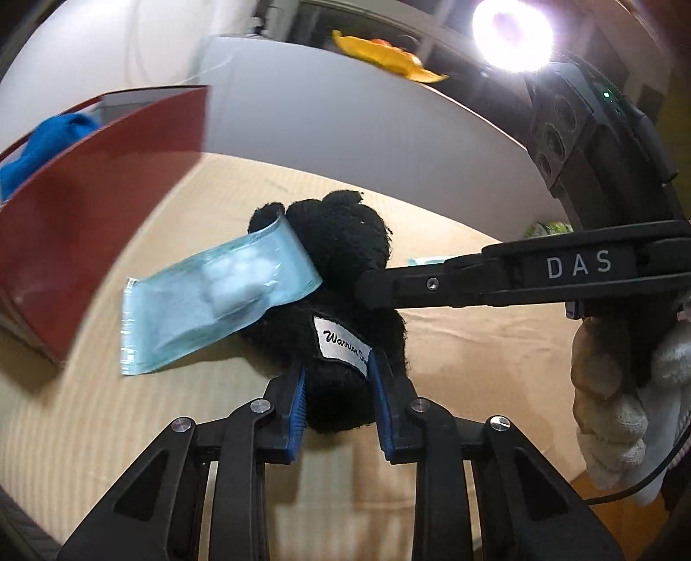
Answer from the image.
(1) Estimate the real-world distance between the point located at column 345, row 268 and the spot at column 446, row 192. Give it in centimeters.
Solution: 67.3cm
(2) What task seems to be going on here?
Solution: The gripper seems to be picking up a black plush toy.
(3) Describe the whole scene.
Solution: A black gripper reaches over a light tan striped surface toward a black plush toy with a white label, and a pale blue see-through packet leans against the toy. A red container with blue cloth in it is on the left, and a gloved hand is beside a second black device marked DAS on the right. A grey panel stands behind, with a yellow object above it and a bright light at the top.
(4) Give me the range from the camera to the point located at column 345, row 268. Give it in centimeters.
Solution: 13.1cm
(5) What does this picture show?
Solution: It shows two black gripper devices around a black plush toy and a pale blue packet on a tan striped surface.
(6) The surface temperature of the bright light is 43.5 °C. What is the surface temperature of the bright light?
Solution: 43.5 °C
